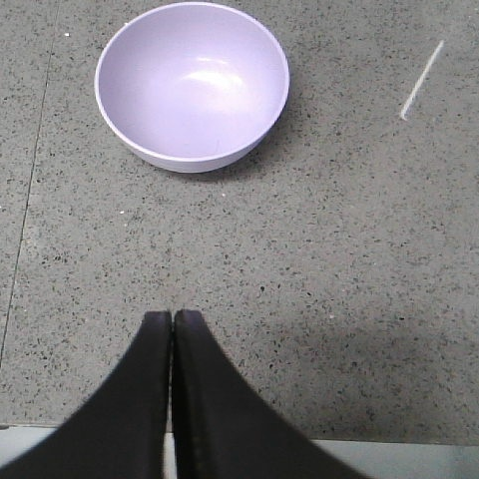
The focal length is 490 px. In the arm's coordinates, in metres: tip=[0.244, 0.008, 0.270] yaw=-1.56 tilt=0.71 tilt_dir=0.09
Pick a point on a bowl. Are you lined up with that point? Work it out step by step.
Bowl: at (193, 75)
Where the gripper would land if lowered straight down: (191, 379)
Gap right in the image ≈ 0.001 m
Gap up in the image ≈ 0.229 m
Image right, in the arm's axes = (cos(yaw), sin(yaw)) = (cos(-1.56), sin(-1.56)) = (0.011, -1.000)
Image up, in the arm's axes = (-sin(yaw), cos(yaw)) = (1.000, 0.011)
Move = gap right × image right + gap up × image up = 0.001 × (0.011, -1.000) + 0.229 × (1.000, 0.011) = (0.229, 0.002) m
Goal = tip + move = (0.244, 0.008) + (0.229, 0.002) = (0.473, 0.010) m
Distance to move = √(0.229² + 0.002²) = 0.229 m
Lined up (within 0.02 m)? 0.229 ≥ 0.02, so no
